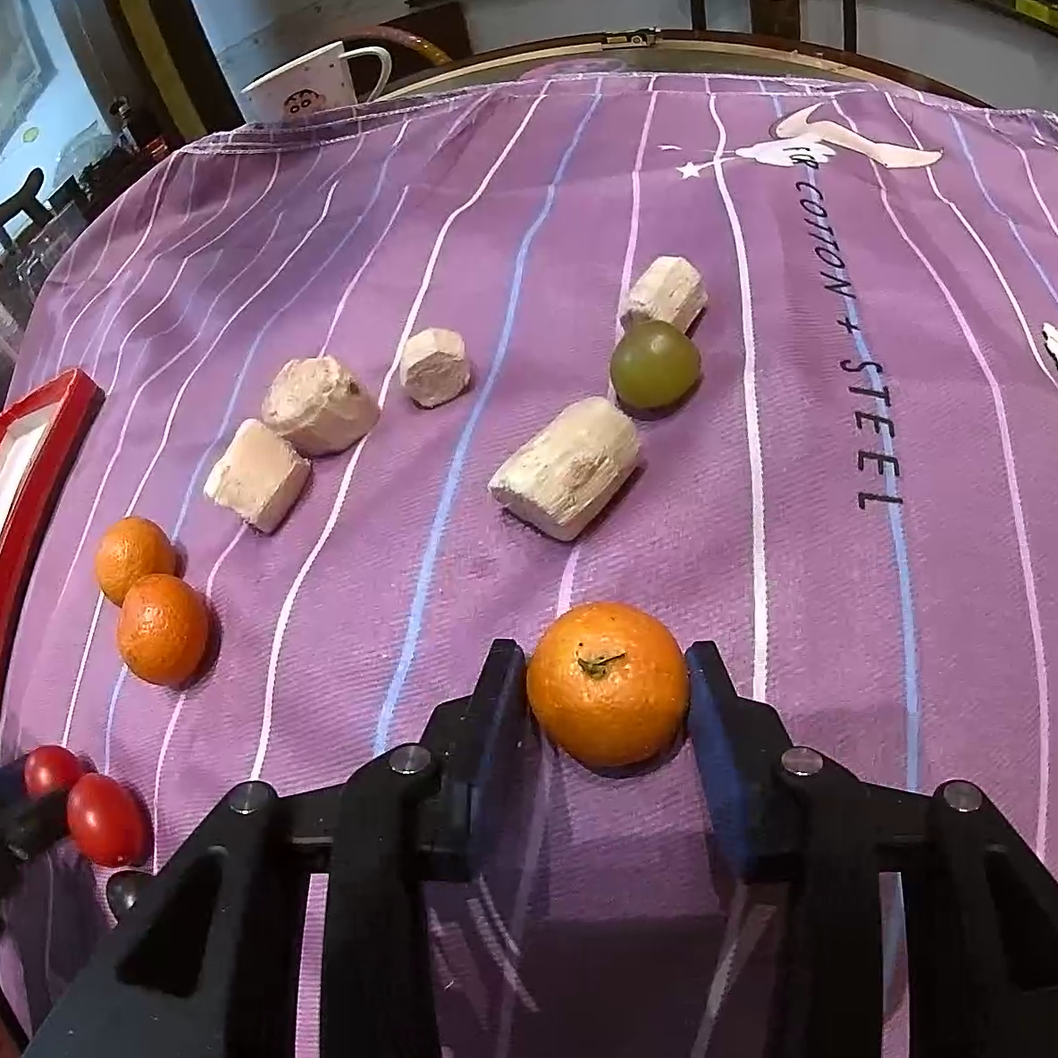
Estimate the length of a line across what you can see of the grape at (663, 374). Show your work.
Real span ≈ 2.7 cm
Edge pixels: (612, 352), (696, 389)
Apparent span = √((696 − 612)² + (389 − 352)²) = 92 px
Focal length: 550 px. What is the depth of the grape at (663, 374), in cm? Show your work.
Distance from the camera = focal length × real span / apparent span = 550 × 2.7 / 92 = 16.1 cm
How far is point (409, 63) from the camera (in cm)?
110.9
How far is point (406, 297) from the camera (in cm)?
21.0
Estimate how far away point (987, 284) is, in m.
0.179
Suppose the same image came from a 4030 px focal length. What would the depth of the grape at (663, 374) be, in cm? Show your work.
Distance from the camera = focal length × real span / apparent span = 4030 × 2.7 / 92 = 118.3 cm
